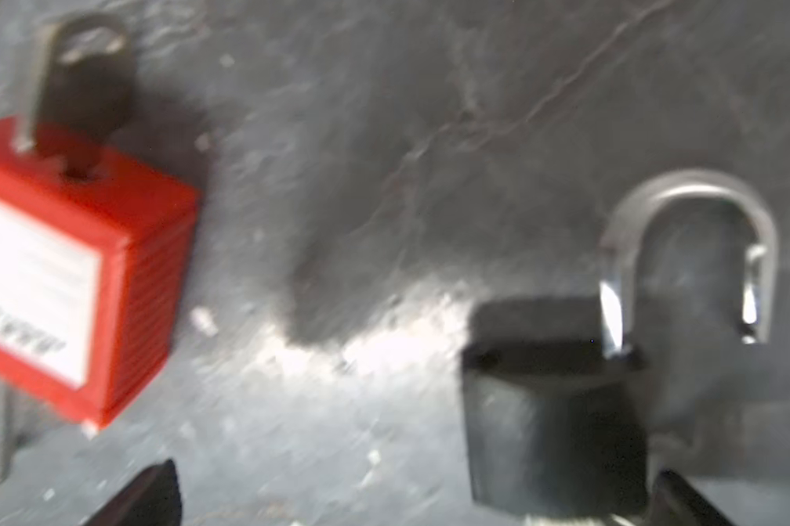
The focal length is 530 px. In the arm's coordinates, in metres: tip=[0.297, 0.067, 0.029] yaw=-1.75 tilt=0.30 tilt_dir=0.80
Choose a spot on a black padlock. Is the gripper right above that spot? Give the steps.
Black padlock: pixel (555, 414)
Spot straight below the gripper: (427, 421)
Offset right in the picture ~ 0.025 m
Offset up in the picture ~ 0.016 m
Picture right, in the arm's axes = (cos(yaw), sin(yaw)) = (cos(-1.75), sin(-1.75)) = (-0.178, -0.984)
Picture up, in the arm's axes = (-sin(yaw), cos(yaw)) = (0.984, -0.178)
Move = offset right * picture right + offset up * picture up = 0.025 * (-0.178, -0.984) + 0.016 * (0.984, -0.178) = (0.011, -0.027) m
Target = tip + move = (0.297, 0.067) + (0.011, -0.027) = (0.308, 0.040) m
Length of the move = sqrt(0.011**2 + (-0.027)**2) = 0.029 m
Lined up (within 0.02 m)? 0.029 >= 0.02, so no
